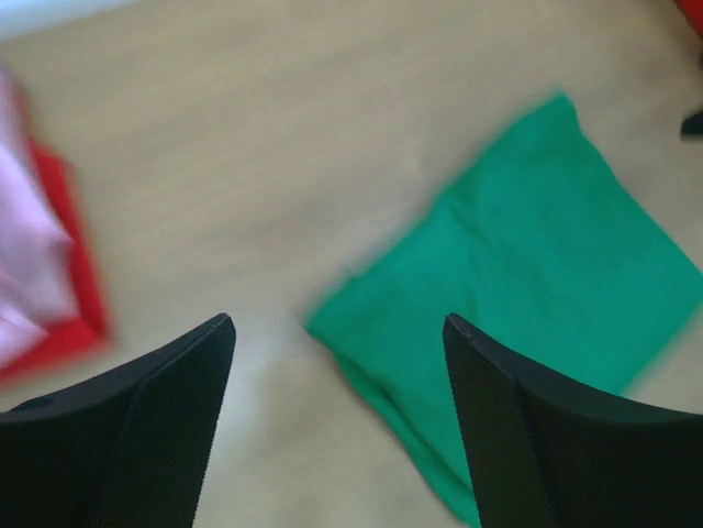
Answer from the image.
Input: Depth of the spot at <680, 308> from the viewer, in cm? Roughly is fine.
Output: 34 centimeters.
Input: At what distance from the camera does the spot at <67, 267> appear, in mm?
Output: 274 millimeters.
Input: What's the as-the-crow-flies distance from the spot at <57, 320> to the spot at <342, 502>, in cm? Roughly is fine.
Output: 22 centimeters.
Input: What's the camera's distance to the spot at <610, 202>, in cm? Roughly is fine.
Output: 35 centimeters.
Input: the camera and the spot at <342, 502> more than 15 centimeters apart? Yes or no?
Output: Yes.
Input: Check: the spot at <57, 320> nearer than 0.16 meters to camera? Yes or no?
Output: No.
